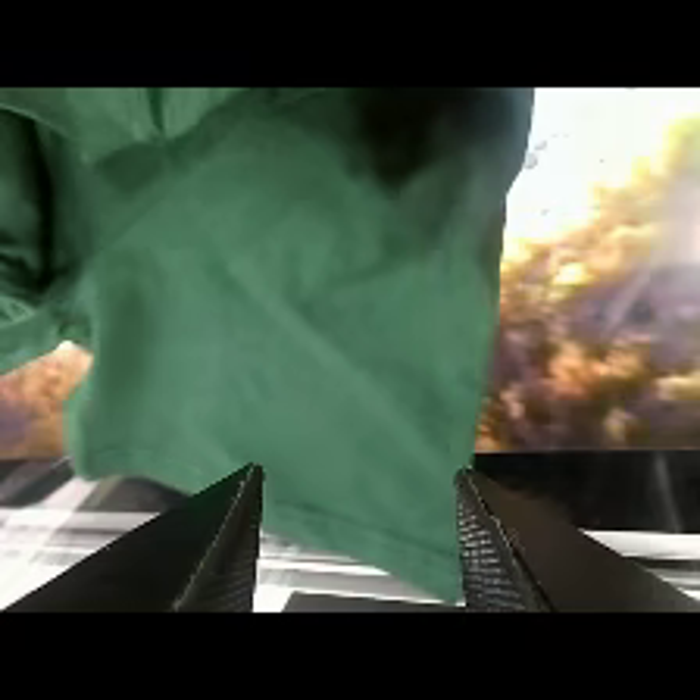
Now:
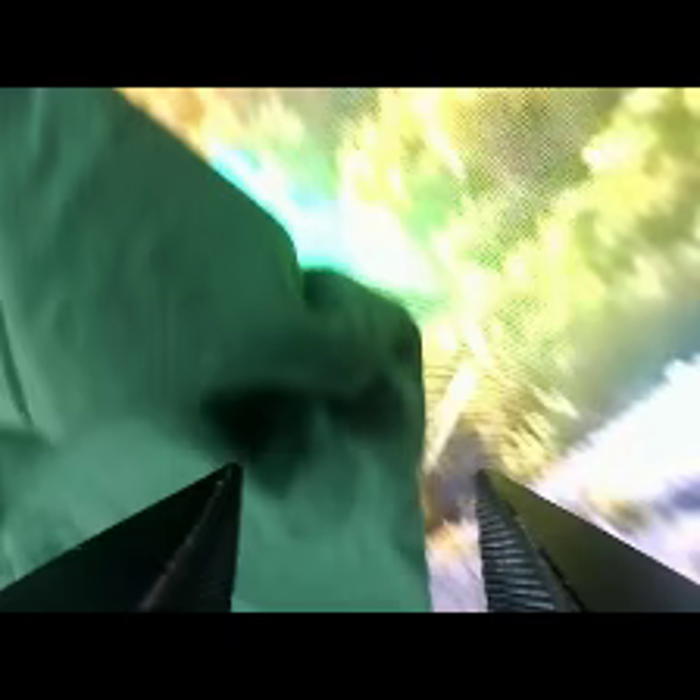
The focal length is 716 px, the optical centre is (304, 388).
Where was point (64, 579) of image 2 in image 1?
on the gripper
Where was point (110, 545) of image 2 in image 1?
on the gripper
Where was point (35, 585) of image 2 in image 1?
on the gripper
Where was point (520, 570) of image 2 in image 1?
on the gripper
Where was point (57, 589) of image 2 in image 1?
on the gripper
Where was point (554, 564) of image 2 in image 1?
on the gripper
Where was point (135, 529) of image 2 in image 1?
on the gripper
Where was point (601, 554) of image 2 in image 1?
on the gripper
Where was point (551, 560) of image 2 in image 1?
on the gripper
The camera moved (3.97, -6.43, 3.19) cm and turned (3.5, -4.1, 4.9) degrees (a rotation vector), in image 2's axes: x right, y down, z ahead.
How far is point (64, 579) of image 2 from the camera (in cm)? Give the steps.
Match in image 1: it moves with the camera, so can't triangulate
Depth by eye: about 11.1 cm
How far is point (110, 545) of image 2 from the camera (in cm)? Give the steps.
Match in image 1: it moves with the camera, so can't triangulate
Depth by eye: about 12.4 cm
